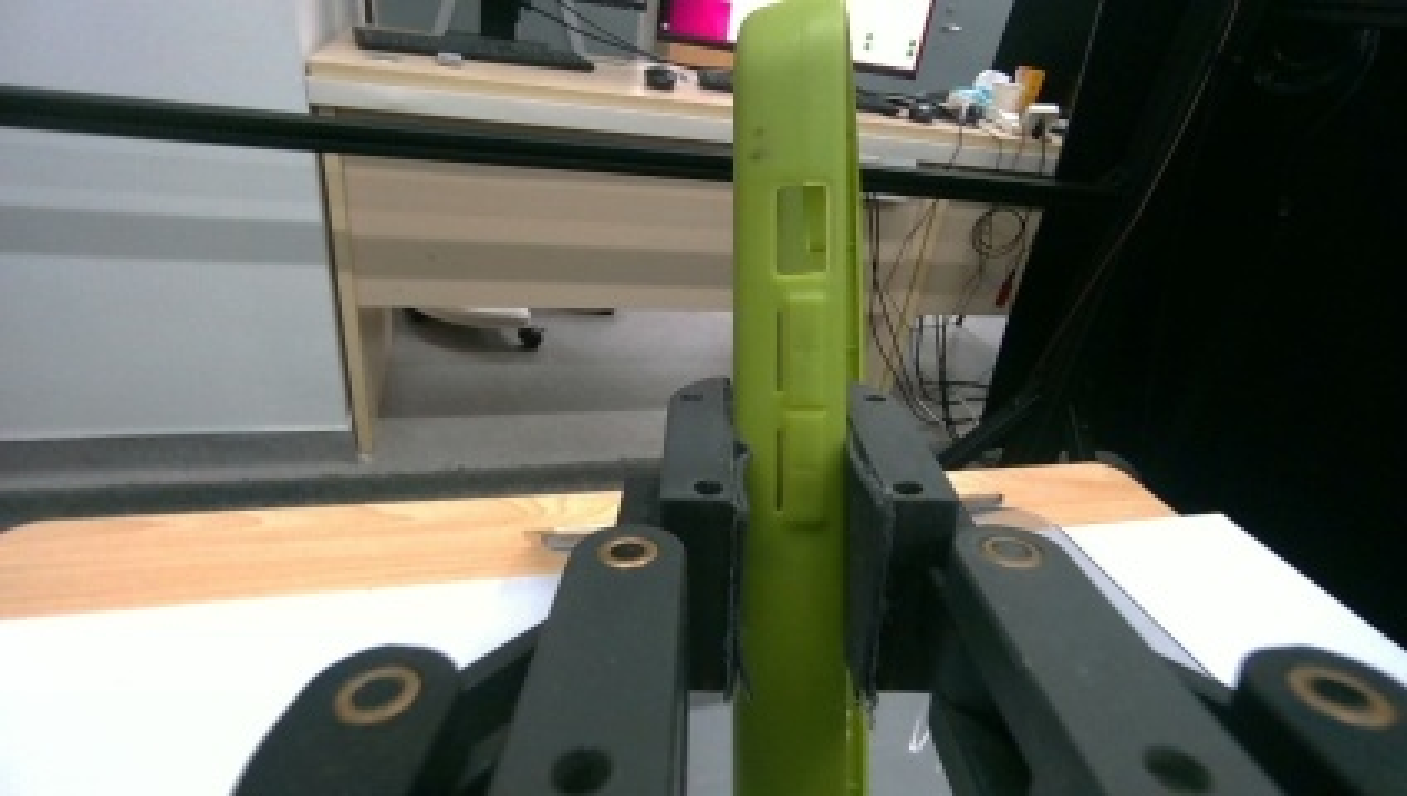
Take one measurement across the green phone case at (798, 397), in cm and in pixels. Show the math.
True size ≈ 1.4 cm
Edges: (735, 397), (847, 397)
Apparent size = 847 - 735 = 112 px
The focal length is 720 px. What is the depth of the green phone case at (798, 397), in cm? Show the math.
Depth = focal length × true size / apparent size = 720 × 1.4 / 112 = 9.0 cm
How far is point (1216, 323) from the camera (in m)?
1.354
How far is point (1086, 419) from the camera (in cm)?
149.4
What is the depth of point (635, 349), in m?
2.091
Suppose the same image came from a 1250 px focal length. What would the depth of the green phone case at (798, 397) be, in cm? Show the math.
Depth = focal length × true size / apparent size = 1250 × 1.4 / 112 = 15.6 cm
